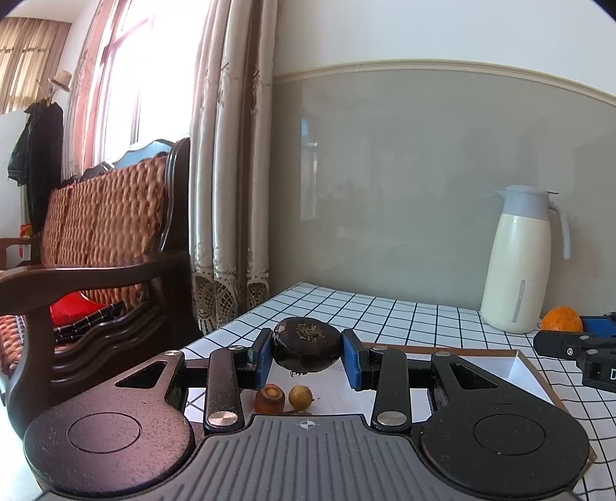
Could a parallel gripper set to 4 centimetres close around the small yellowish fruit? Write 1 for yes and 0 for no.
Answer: 1
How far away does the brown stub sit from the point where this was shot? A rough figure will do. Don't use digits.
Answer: Twenty-six centimetres
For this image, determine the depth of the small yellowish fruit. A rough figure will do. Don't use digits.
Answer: Twenty-seven centimetres
